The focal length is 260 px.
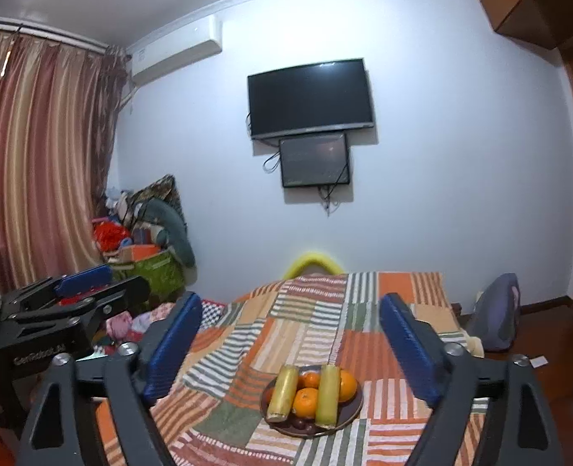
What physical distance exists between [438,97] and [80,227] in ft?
8.134

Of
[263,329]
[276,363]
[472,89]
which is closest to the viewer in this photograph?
[276,363]

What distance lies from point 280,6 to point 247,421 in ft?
6.986

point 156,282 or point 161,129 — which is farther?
point 161,129

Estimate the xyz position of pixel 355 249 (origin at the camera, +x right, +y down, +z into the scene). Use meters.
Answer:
(0.409, 0.097, 1.499)

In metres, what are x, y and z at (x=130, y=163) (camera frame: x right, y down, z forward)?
(-1.319, -0.578, 1.851)

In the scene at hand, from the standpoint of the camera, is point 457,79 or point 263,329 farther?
point 457,79

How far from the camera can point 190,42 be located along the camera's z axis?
4.515 feet

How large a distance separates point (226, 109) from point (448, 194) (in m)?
1.484

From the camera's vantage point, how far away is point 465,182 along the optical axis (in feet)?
4.063

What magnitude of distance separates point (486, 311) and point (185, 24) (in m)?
2.919

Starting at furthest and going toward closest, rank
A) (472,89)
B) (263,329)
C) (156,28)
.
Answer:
(156,28) > (472,89) > (263,329)

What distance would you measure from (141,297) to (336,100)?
1.443m

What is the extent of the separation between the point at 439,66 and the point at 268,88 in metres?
1.082

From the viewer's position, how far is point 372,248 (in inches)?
57.89

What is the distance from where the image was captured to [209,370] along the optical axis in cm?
52.6

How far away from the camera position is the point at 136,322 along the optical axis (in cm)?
104.2

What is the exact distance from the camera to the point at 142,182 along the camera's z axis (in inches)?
72.44

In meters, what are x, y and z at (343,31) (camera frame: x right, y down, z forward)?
(0.354, -1.270, 1.246)

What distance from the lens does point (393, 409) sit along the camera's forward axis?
0.350 m

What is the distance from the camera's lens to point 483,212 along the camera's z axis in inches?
48.53

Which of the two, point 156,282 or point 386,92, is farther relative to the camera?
point 156,282

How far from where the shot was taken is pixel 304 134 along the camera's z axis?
1.404m
